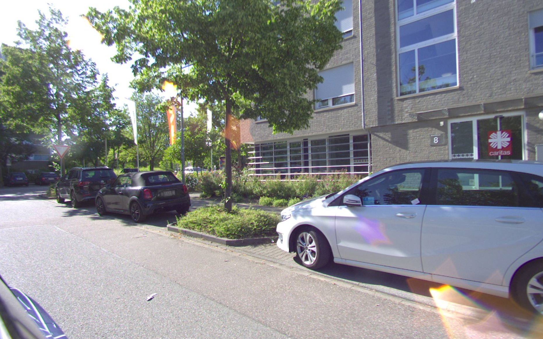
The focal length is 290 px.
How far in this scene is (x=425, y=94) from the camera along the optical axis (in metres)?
10.6

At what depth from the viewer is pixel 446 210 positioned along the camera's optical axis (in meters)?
3.22

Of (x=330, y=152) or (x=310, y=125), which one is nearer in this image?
(x=310, y=125)

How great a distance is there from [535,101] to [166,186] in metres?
11.2

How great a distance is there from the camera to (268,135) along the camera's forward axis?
15.6m

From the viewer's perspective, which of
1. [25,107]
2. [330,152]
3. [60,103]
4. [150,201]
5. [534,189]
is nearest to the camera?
[534,189]

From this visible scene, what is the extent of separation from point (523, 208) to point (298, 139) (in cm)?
1232

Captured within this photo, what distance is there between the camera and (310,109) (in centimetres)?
578

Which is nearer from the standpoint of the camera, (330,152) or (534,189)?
(534,189)

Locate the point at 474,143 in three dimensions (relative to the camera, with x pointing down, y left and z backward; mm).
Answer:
(-852, -6867, -9923)

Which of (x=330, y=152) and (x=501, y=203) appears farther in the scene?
(x=330, y=152)

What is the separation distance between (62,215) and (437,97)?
44.9 feet

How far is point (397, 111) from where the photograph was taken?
11.3 metres

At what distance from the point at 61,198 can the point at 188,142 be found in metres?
8.46

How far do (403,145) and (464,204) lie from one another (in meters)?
8.72

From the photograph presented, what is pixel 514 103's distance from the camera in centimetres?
902

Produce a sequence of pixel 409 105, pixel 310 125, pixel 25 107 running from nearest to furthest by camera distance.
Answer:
pixel 310 125 → pixel 409 105 → pixel 25 107

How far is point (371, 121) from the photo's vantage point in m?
11.9

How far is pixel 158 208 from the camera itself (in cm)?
828

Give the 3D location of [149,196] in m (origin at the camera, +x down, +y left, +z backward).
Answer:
(0.74, 3.44, -8.10)

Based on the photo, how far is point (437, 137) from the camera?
34.2 ft

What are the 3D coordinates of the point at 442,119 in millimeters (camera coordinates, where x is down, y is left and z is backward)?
(-1731, -6066, -10372)

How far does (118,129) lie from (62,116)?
1022 inches
